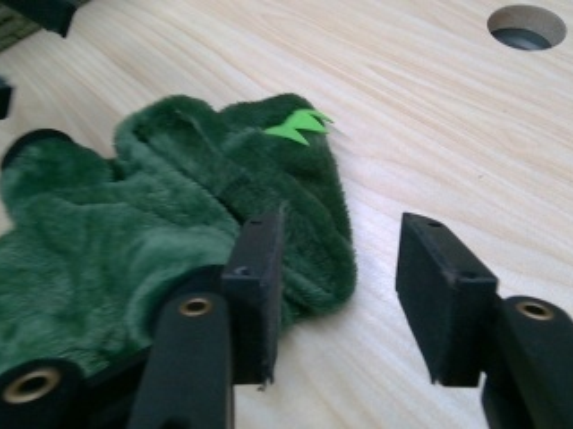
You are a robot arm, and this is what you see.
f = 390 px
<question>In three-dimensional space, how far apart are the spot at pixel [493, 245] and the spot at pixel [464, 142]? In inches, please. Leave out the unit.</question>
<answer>2.6</answer>
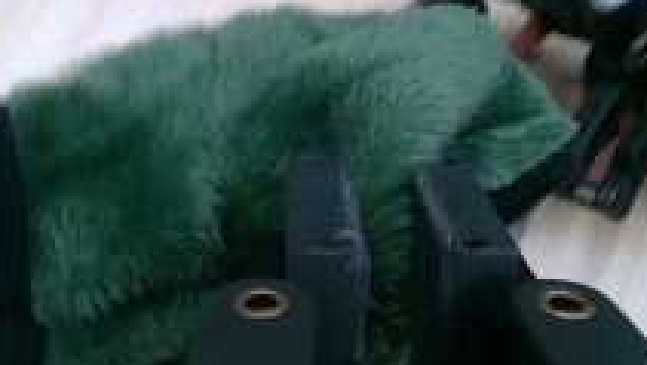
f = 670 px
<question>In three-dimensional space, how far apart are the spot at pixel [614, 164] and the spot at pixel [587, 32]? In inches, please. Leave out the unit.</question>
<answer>2.5</answer>
